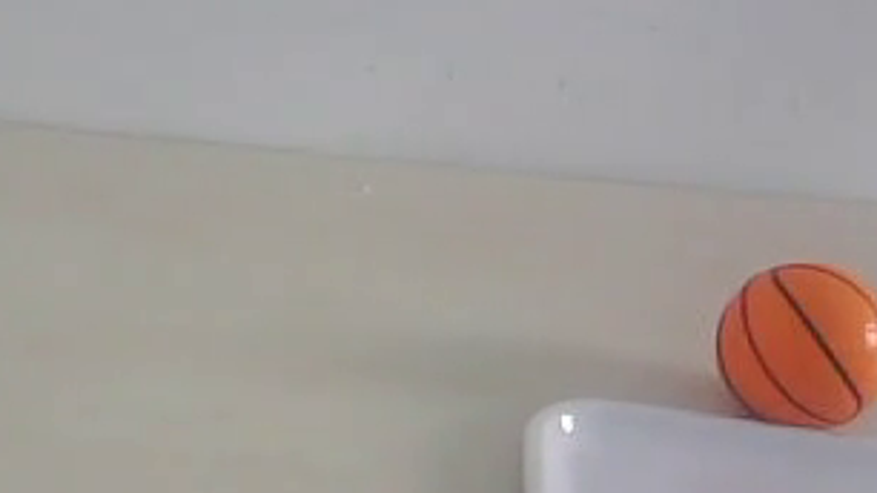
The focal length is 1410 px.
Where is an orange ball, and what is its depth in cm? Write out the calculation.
Position in the image: (803, 333)
Edges: (805, 265), (805, 425)
Apparent size = 425 - 265 = 160 px
Physical size ≈ 5.8 cm
Distance = focal length * physical size / apparent size = 1410 * 5.8 / 160 = 51.1 cm
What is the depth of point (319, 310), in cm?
56.9
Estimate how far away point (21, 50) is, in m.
0.67
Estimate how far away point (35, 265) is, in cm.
57.5
